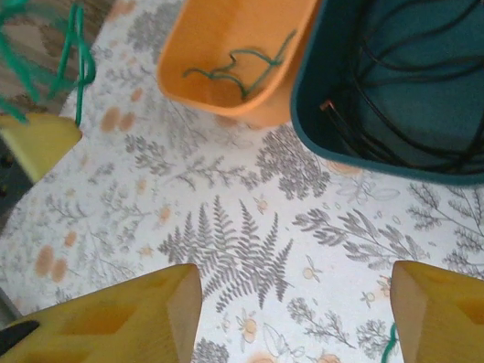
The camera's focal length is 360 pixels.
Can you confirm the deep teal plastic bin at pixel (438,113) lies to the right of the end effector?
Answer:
yes
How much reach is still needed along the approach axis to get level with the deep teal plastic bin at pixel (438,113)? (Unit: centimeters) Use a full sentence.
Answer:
The gripper's remaining advance to be level with the deep teal plastic bin at pixel (438,113) is 18.2 centimeters.
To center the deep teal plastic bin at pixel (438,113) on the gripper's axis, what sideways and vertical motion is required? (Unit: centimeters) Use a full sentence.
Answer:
To line the gripper up with the deep teal plastic bin at pixel (438,113) in its own frame, it should move 11.1 centimeters to the right and 2.0 centimeters down.
